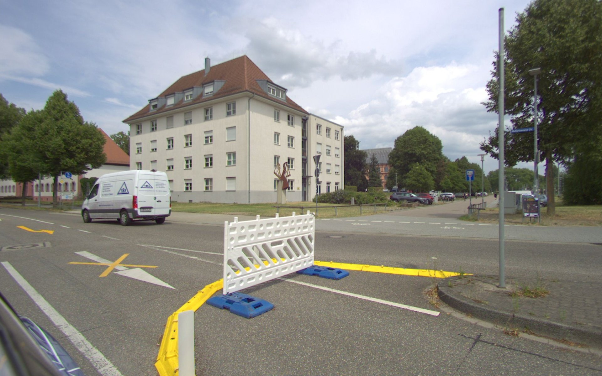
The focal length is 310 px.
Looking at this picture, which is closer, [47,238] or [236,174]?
[47,238]

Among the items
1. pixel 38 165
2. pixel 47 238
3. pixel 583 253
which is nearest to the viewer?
pixel 583 253

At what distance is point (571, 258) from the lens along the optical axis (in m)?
6.67

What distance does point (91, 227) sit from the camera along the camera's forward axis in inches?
559

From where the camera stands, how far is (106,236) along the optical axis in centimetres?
1094

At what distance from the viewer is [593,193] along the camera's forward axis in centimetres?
3384

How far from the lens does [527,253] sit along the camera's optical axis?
24.4ft

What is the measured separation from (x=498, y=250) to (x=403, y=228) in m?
5.25

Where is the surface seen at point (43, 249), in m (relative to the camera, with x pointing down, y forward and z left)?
(1.65, 8.53, 6.89)

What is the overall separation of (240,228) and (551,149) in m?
16.8

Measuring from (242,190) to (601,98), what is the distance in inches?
1089

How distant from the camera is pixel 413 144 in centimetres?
7868

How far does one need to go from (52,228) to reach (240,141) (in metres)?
21.1

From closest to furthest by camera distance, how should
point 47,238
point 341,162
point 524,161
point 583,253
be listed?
1. point 583,253
2. point 47,238
3. point 524,161
4. point 341,162

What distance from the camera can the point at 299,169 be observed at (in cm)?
4125

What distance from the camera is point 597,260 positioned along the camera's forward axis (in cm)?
643

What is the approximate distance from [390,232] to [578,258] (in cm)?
575

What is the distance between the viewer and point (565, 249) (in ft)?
25.5

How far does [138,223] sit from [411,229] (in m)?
11.9

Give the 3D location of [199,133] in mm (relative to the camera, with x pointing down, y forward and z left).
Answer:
(-6152, 37377, 11588)

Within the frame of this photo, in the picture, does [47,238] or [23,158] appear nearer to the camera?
[47,238]

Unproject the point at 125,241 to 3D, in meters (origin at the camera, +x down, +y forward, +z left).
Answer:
(1.70, 10.06, 5.49)

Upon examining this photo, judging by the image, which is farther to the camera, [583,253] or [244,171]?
[244,171]
